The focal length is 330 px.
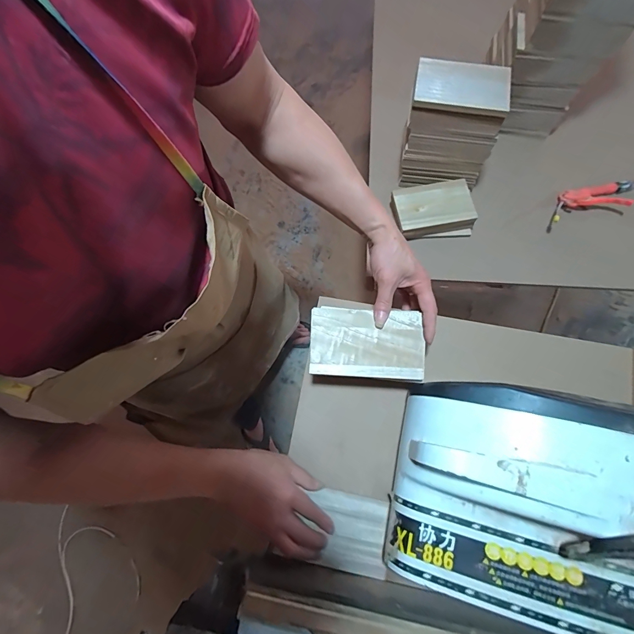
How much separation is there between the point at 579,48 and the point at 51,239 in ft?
2.947

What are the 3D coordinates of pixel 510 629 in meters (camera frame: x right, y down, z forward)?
(0.228, 0.367, 0.392)

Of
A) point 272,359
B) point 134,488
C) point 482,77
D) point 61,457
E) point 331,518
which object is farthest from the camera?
point 272,359

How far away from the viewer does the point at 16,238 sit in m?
0.175

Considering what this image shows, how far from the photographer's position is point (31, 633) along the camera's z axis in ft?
3.939

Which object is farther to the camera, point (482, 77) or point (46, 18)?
point (482, 77)

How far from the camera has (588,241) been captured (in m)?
0.729

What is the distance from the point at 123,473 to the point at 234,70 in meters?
0.446

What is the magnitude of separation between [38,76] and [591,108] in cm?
117.3

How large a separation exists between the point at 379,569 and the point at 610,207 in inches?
35.24

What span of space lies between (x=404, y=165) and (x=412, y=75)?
0.425 metres

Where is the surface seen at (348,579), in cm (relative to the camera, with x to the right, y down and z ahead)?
(4.1, 34.8, 44.1)

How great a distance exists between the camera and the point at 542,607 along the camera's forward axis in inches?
14.00

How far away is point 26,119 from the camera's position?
15.6cm

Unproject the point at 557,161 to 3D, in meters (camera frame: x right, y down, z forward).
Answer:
(0.572, -0.371, 0.794)

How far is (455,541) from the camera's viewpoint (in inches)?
15.32

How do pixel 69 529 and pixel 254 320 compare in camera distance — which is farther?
pixel 69 529

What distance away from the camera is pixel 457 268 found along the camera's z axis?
733 mm

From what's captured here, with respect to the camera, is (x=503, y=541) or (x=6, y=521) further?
(x=6, y=521)

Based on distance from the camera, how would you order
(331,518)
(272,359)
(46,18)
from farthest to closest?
(272,359), (331,518), (46,18)

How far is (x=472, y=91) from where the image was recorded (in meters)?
0.572

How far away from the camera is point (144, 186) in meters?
0.232

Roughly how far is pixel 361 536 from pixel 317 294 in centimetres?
110.5
